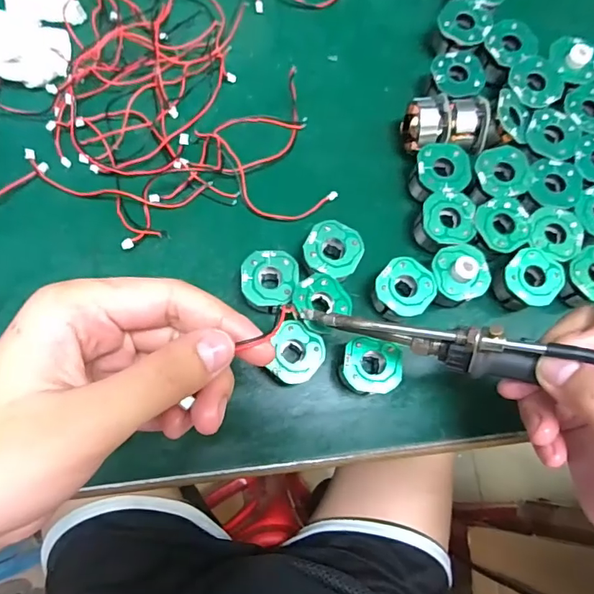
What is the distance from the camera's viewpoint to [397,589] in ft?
1.281

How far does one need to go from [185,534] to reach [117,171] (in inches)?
13.20

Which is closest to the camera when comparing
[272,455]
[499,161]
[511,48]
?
[272,455]

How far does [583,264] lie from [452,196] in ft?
0.266

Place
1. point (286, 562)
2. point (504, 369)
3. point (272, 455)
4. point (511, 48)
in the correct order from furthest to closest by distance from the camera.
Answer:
point (286, 562), point (511, 48), point (272, 455), point (504, 369)

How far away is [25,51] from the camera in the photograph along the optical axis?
0.289 metres

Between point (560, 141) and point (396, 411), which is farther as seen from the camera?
point (560, 141)

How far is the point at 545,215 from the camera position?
27.8 centimetres

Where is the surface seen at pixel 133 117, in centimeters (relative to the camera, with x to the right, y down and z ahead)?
(-9.8, -10.4, 28.8)

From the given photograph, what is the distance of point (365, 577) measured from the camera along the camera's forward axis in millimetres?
394

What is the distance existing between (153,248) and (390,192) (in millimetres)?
145

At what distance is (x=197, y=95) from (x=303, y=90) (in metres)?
0.066

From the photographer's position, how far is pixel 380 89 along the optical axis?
318 mm

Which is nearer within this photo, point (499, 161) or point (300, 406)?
point (300, 406)

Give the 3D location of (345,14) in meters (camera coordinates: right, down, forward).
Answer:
(0.030, -0.179, 0.333)

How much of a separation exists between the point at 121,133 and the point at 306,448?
0.691ft

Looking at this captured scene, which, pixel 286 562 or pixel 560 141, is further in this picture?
pixel 286 562

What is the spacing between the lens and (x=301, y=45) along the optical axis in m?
0.322

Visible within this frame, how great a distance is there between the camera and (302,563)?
40.2cm

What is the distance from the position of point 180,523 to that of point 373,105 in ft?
1.301

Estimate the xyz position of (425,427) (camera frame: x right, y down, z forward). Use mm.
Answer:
(69, 73, 250)

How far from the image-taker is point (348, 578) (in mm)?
392

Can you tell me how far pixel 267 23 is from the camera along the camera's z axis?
12.69 inches
